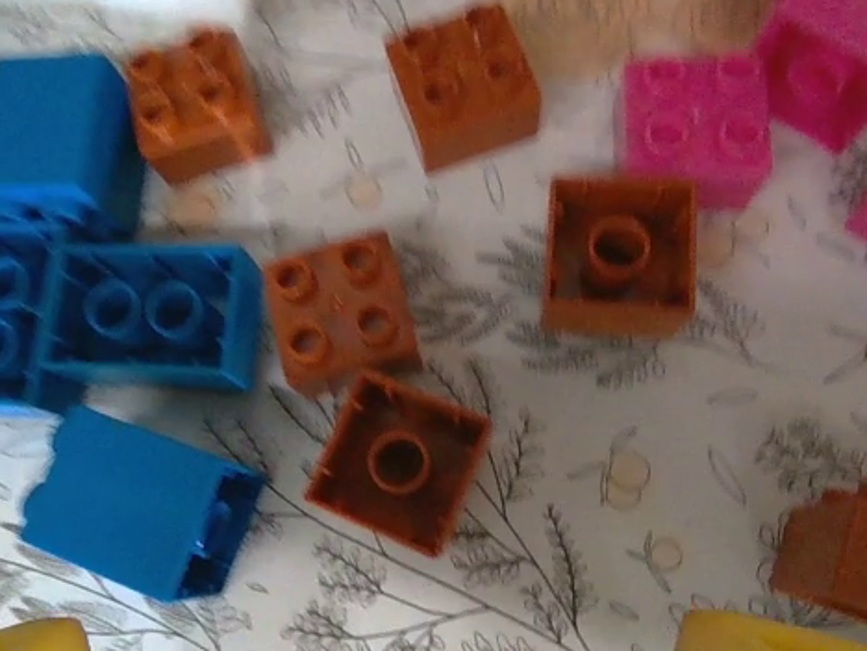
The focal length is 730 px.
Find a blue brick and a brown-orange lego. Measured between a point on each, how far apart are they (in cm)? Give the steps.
Blue brick: at (134, 505), depth ≈ 15.2 cm
Brown-orange lego: at (401, 459), depth ≈ 16.1 cm
Offset across the image ≈ 5.7 cm
Depth offset = 16.1 − 15.2 = 0.9 cm
Straight-line distance = √(offset across the image² + depth offset²) = √(5.7² + 0.9²) = 5.8 cm
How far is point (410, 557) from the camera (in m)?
0.172
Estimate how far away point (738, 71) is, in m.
0.163
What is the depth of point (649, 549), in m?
0.164
